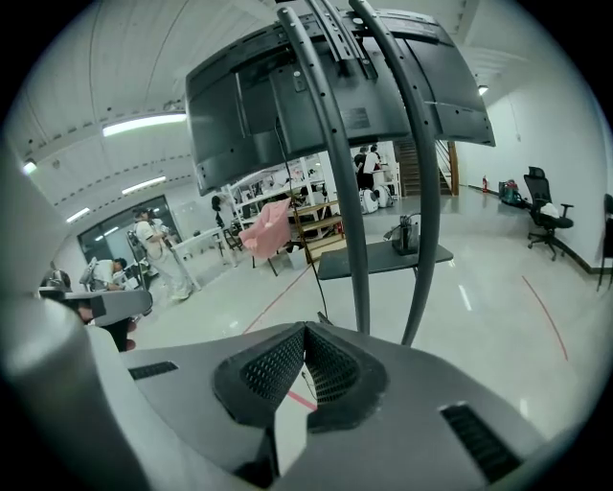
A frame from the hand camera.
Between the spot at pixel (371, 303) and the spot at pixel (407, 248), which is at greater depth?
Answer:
spot at pixel (371, 303)
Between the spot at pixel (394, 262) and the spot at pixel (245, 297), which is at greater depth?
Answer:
spot at pixel (245, 297)
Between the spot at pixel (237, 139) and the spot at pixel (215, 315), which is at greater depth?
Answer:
spot at pixel (215, 315)
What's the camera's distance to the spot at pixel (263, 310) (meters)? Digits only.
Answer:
1.276
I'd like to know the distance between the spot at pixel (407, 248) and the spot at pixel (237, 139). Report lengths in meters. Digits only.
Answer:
0.676
